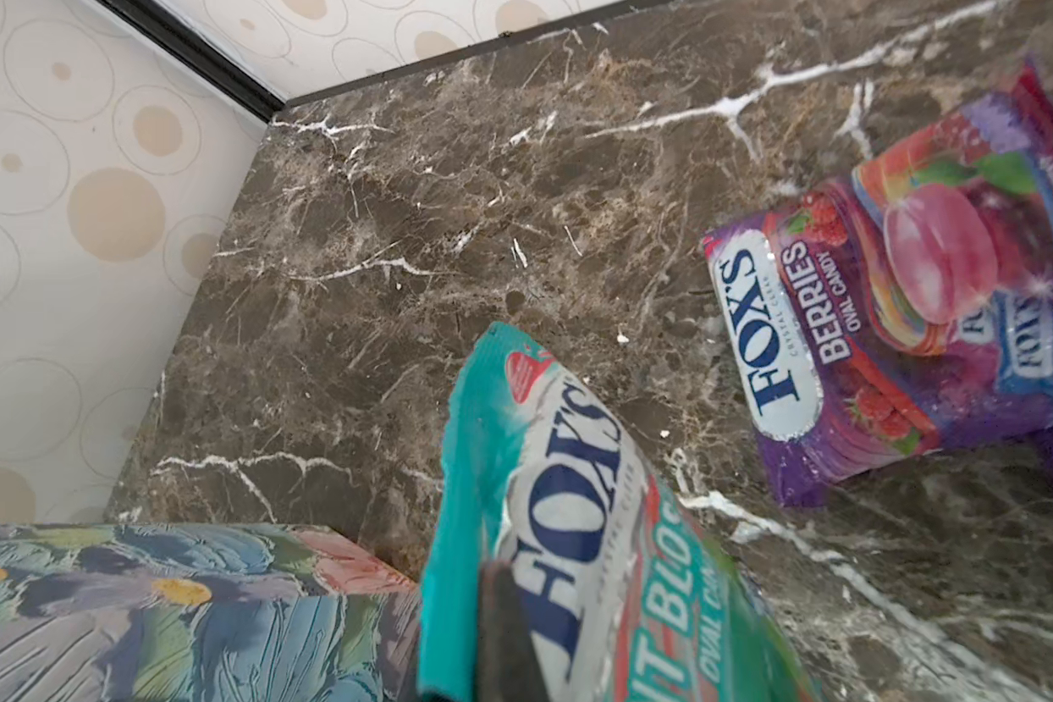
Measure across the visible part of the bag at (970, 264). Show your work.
Physical size ~ 11.7 cm
Edges: (930, 125), (1020, 433)
Apparent size = sqrt((1020 - 930)**2 + (433 - 125)**2) = 321 px
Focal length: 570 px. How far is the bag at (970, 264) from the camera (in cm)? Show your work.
Depth = focal length * physical size / apparent size = 570 * 11.7 / 321 = 20.8 cm
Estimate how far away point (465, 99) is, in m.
0.519
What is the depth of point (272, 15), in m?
0.649
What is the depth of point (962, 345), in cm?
20.3
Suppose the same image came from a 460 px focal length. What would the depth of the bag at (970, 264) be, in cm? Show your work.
Depth = focal length * physical size / apparent size = 460 * 11.7 / 321 = 16.8 cm
